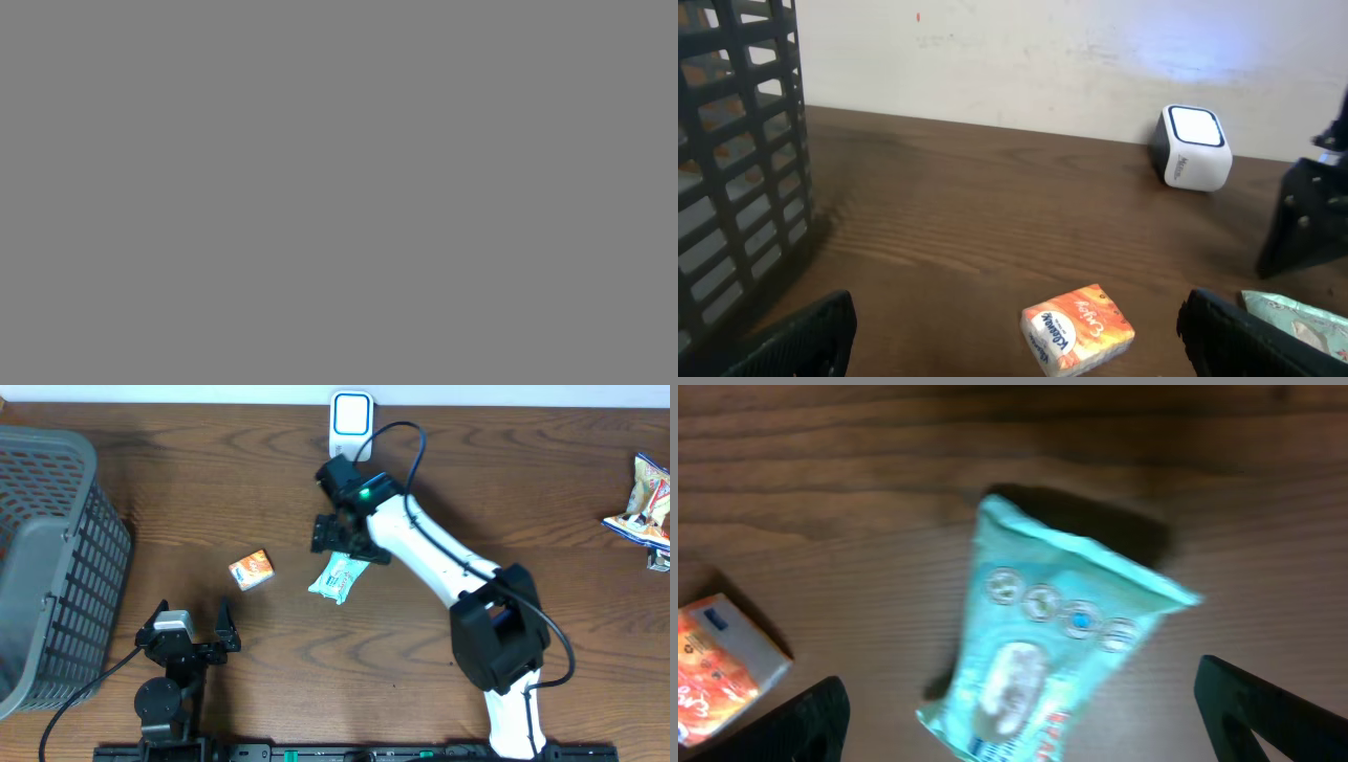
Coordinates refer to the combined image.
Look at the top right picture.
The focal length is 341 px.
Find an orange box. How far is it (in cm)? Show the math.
Pixel: (1078, 328)
Opposite edges: (1031, 352), (1119, 309)
Span in the image = √((1119 - 1031)² + (352 - 309)²) = 98 px
Actual span ≈ 7.4 cm
Depth = focal length × actual span / span in the image = 341 × 7.4 / 98 = 25.7 cm
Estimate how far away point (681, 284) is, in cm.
17.7
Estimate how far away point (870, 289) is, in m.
0.287
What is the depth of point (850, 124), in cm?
55.6
